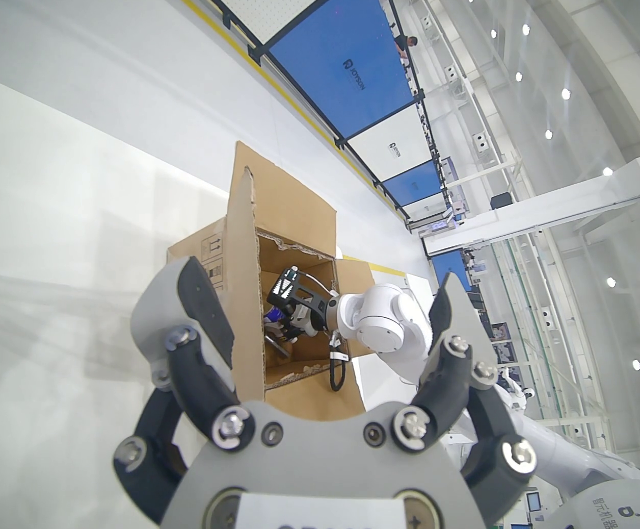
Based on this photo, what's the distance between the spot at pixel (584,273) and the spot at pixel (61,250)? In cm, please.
My estimate is 873.2 centimeters.
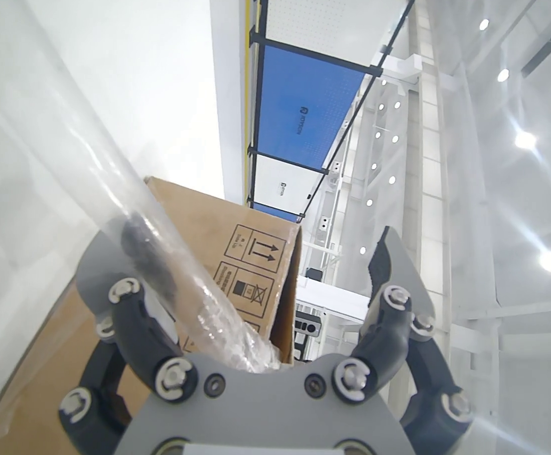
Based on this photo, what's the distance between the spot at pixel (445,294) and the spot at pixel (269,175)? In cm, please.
My estimate is 503.4 centimeters.
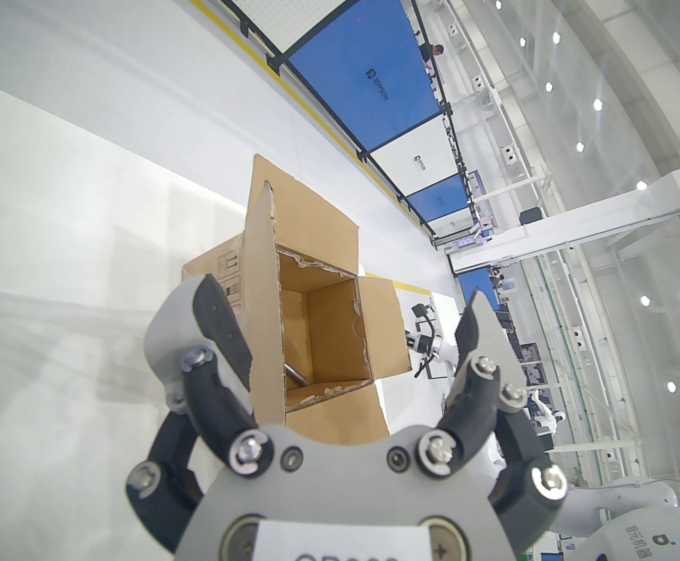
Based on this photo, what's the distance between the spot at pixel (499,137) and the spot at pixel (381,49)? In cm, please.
My estimate is 534.2 centimeters.
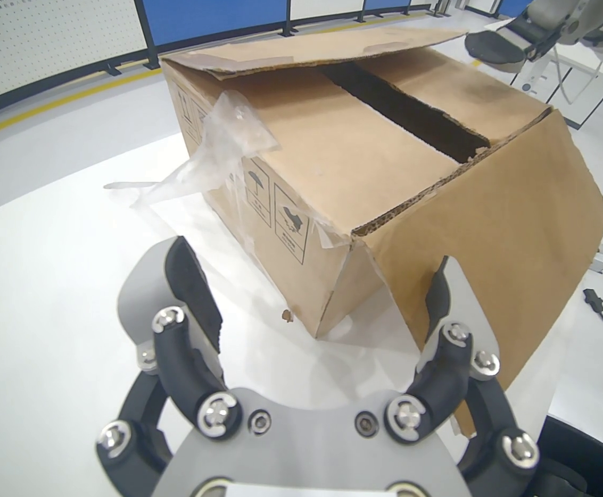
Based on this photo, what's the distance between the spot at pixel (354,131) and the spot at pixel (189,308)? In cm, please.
My estimate is 14.9 centimeters.
